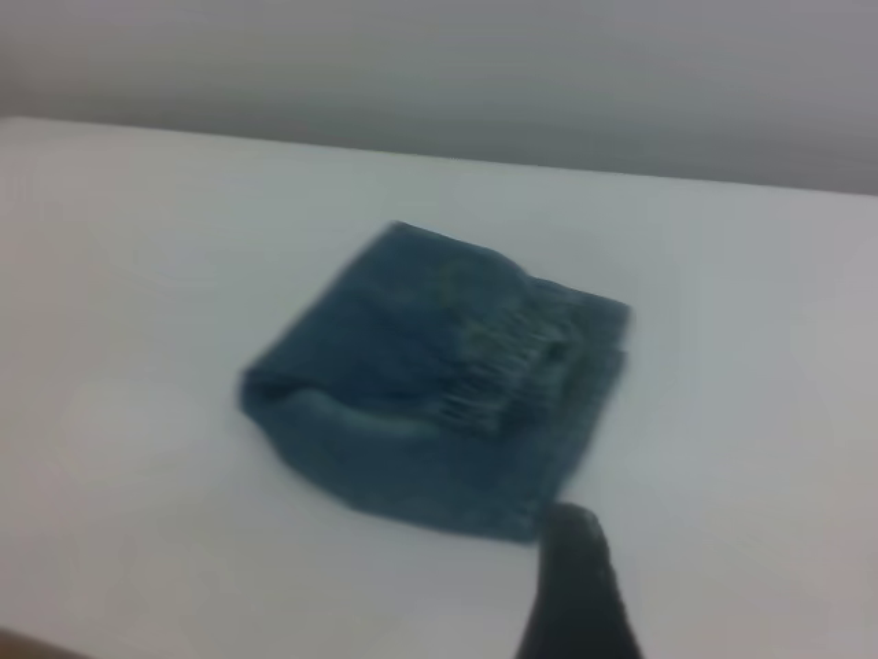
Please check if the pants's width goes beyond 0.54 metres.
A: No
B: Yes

A: No

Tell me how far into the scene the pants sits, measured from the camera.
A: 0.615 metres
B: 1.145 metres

A: 0.615 metres

